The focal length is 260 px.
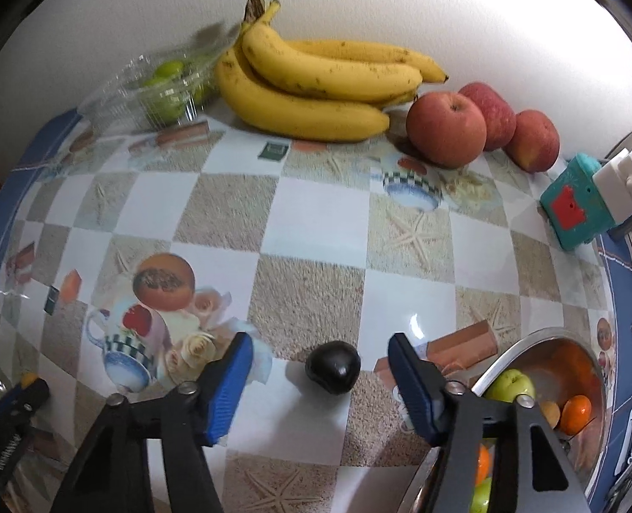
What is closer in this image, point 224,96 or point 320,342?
point 320,342

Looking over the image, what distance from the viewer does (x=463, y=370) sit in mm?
138

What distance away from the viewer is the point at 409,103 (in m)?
0.250

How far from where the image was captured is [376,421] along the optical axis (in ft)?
0.414

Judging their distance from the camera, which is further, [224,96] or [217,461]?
[224,96]

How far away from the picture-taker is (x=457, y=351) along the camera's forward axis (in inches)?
5.65

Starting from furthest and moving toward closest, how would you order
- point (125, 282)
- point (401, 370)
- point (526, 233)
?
point (526, 233), point (125, 282), point (401, 370)

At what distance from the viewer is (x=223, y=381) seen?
7.5cm

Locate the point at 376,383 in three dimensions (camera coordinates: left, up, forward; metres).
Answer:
(-0.035, -0.073, 0.135)

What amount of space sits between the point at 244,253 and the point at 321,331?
69 mm

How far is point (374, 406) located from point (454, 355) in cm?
6.2

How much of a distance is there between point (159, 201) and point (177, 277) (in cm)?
7.1

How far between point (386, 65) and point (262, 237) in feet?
0.569

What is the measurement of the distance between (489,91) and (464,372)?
0.275m

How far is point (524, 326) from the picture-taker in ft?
0.494

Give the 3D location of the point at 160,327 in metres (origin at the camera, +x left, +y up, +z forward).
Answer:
(0.101, -0.045, 0.142)

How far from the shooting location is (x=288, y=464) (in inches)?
4.46

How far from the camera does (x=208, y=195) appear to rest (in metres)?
0.180

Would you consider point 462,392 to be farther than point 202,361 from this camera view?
No

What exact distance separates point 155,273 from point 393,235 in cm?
16.8

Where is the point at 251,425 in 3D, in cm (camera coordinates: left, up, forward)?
(3.7, -9.6, 12.2)

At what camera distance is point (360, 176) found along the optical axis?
19.3 centimetres

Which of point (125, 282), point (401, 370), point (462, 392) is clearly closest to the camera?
point (462, 392)
